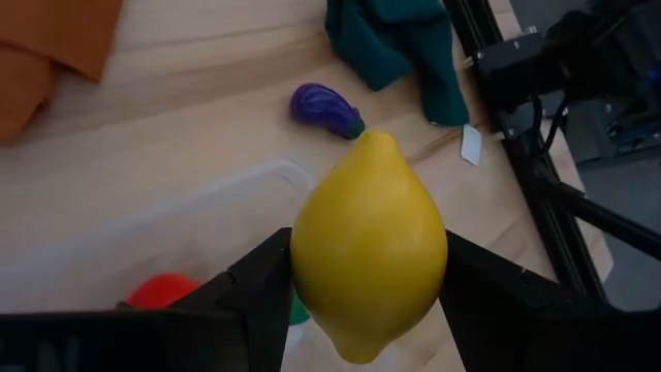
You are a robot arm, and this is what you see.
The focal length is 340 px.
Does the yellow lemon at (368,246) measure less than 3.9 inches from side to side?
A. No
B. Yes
B.
